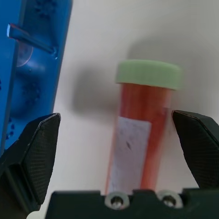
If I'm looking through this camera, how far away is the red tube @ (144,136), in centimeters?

around 9.2 centimeters

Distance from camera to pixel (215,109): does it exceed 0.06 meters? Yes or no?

yes

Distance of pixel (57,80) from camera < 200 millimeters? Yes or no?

yes

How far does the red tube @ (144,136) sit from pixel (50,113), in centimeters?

around 7.1 centimeters

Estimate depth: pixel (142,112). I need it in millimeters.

around 92 millimeters

